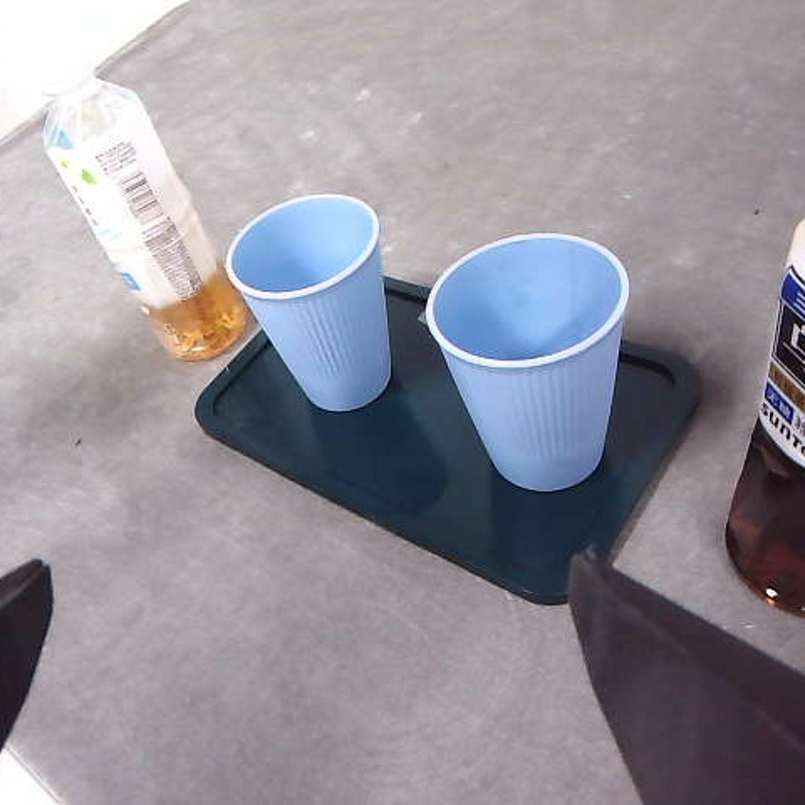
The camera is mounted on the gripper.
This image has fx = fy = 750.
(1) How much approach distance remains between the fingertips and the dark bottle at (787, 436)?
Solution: Approx. 12.4cm.
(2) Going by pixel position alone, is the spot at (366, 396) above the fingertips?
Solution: Yes.
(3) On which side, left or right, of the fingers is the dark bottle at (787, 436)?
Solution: Right.
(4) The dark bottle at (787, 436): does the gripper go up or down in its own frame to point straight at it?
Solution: Down.
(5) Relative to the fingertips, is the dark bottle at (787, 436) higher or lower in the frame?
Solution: Higher.
